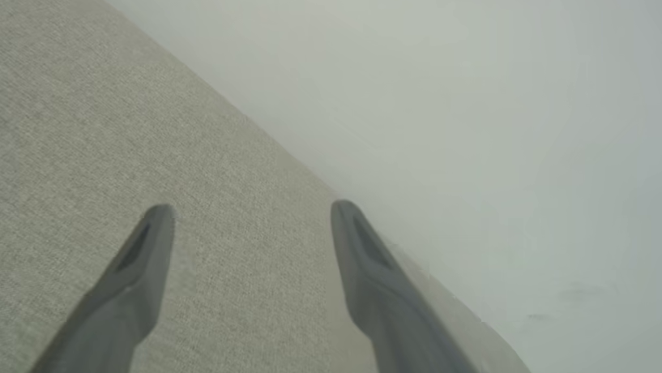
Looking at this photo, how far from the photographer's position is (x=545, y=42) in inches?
22.35

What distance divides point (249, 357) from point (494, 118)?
0.533 metres

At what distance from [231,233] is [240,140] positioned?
12.6cm

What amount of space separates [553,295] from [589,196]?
244 millimetres

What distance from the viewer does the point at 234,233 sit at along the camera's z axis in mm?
282

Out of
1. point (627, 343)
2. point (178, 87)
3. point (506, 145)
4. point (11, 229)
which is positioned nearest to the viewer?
point (11, 229)

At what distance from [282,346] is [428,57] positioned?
1.503ft

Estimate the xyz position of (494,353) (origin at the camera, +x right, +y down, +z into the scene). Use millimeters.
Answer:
(218, 225, 563)

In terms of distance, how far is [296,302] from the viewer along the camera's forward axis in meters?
0.289

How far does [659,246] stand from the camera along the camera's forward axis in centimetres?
77.8

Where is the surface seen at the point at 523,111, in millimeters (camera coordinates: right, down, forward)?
(281, -111, 624)

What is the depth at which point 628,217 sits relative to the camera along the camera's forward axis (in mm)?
740

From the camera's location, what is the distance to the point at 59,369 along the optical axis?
57 millimetres

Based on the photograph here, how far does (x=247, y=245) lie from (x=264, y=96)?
14.34 inches

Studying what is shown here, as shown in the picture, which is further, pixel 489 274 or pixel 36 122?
pixel 489 274

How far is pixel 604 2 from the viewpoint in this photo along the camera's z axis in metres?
0.540

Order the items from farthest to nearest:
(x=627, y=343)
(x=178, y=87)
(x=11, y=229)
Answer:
(x=627, y=343) > (x=178, y=87) > (x=11, y=229)

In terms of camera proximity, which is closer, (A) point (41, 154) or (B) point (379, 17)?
(A) point (41, 154)

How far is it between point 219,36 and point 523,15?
0.406 metres

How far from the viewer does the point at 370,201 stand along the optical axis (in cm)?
71.0

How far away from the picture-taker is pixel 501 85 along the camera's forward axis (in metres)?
0.599

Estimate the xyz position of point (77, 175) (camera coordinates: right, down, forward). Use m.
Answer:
(-0.145, -0.006, 0.208)

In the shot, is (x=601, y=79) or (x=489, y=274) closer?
(x=601, y=79)
